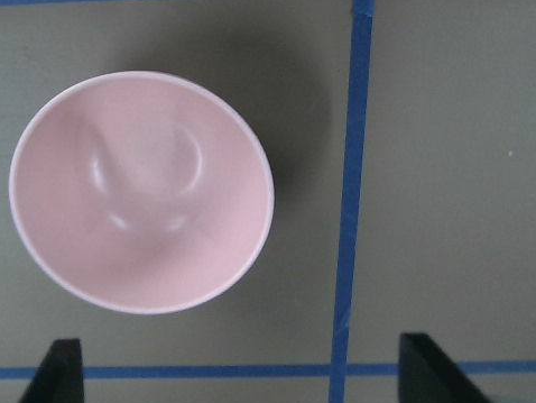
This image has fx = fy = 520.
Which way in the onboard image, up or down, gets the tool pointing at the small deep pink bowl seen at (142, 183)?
up
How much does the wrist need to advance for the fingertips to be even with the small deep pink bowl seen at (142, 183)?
13.4 centimeters
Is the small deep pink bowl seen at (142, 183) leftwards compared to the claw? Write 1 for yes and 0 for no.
1
